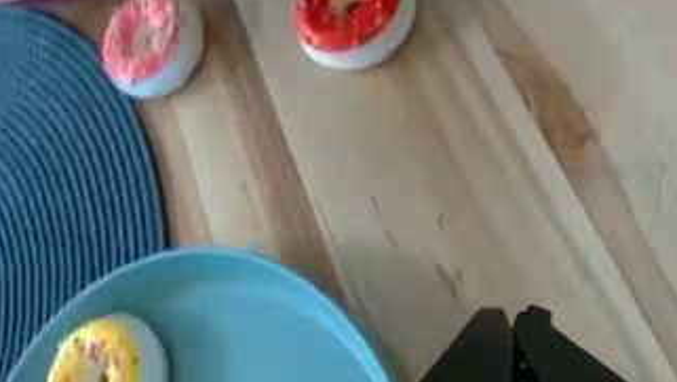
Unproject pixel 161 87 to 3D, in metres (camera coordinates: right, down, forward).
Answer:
(-0.075, -0.044, 0.314)

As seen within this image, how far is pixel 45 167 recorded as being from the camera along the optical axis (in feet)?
1.136

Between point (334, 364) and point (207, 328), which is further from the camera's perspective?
point (207, 328)

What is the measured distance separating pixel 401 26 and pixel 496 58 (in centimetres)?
3.9

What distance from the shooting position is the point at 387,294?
9.35 inches

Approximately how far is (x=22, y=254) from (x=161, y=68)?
4.30 inches

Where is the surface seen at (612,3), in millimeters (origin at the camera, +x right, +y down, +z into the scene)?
(95, -65, 228)

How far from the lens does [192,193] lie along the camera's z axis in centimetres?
29.7

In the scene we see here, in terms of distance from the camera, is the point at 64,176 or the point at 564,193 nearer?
the point at 564,193

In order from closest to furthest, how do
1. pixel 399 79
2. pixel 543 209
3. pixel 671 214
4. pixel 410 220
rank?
pixel 671 214, pixel 543 209, pixel 410 220, pixel 399 79

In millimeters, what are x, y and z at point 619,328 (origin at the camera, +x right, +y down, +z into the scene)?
(85, 41, 194)

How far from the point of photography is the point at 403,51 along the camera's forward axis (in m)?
0.266

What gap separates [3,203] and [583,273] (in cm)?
27.6

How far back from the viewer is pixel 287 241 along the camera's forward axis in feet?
0.870

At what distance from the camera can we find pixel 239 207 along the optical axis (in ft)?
0.926

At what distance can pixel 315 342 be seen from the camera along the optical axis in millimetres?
242

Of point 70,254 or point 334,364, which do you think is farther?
point 70,254

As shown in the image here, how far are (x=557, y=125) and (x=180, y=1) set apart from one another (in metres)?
0.179

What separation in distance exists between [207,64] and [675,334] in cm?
22.4

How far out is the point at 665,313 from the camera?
0.189 m

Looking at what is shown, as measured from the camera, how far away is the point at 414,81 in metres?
0.259

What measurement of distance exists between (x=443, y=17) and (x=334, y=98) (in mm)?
53

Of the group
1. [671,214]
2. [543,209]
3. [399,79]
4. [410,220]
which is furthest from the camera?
[399,79]
